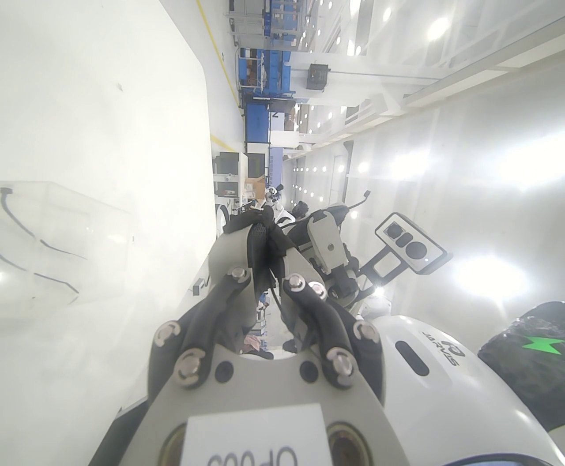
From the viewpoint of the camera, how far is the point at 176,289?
451 mm

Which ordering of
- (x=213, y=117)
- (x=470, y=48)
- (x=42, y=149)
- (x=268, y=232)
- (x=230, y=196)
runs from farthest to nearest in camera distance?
1. (x=470, y=48)
2. (x=213, y=117)
3. (x=230, y=196)
4. (x=42, y=149)
5. (x=268, y=232)

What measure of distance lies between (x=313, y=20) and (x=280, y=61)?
1.07m

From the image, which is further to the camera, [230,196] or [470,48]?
[470,48]

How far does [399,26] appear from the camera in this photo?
4003 mm

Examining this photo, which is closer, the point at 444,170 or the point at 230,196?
the point at 230,196

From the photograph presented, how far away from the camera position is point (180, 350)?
0.219 feet

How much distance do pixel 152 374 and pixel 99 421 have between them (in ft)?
0.98

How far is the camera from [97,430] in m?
0.23

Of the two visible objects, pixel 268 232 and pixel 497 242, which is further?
pixel 497 242

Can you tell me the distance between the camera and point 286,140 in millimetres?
6343

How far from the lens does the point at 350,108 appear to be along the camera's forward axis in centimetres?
575.2

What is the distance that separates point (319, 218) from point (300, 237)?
6.1 centimetres

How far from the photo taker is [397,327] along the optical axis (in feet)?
1.42

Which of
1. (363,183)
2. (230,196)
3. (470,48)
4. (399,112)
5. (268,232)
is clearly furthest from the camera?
(363,183)

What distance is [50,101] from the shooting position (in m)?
0.18

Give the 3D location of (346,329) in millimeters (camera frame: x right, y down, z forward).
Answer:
(29, 38, 76)

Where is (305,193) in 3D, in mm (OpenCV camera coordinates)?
(1199, -1323, 6930)

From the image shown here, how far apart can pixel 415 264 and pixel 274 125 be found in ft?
22.37

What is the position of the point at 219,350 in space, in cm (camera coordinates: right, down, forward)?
(-1.9, 4.3, 7.0)

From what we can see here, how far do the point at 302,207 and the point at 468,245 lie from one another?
10.351 feet

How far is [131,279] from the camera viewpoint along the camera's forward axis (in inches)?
11.53

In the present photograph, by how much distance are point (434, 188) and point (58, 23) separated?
204.10 inches
